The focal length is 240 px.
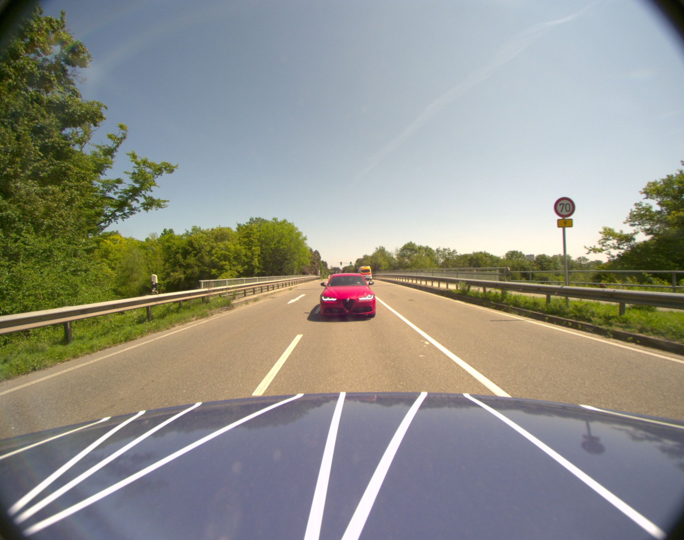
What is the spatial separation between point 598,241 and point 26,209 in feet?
105

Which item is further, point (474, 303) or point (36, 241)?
point (474, 303)

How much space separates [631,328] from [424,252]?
57.1 meters

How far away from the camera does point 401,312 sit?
30.4ft

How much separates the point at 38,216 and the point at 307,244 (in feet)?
188

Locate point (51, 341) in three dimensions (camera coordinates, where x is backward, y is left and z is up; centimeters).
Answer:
(-546, 663, -156)

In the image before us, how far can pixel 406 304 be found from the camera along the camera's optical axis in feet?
36.7

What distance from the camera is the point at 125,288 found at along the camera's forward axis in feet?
156

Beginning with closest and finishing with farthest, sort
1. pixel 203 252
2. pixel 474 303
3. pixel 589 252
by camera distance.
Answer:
pixel 474 303 → pixel 589 252 → pixel 203 252

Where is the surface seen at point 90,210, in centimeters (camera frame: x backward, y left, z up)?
(-1380, 1454, 356)

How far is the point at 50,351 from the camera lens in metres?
4.79

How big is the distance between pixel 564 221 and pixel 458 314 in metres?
4.04

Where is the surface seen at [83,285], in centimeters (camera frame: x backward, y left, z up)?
(-686, 743, -37)

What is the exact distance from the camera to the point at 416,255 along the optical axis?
56.9 metres

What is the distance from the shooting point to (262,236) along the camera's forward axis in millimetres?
50153

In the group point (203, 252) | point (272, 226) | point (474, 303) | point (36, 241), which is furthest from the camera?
point (272, 226)

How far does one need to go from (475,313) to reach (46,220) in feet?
45.5

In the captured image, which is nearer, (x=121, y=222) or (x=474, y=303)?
(x=474, y=303)

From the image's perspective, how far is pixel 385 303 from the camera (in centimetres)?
1181

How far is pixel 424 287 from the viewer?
57.5ft

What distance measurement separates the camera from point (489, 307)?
30.3 feet

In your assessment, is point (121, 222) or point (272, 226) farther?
point (272, 226)

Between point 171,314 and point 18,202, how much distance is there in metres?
4.96
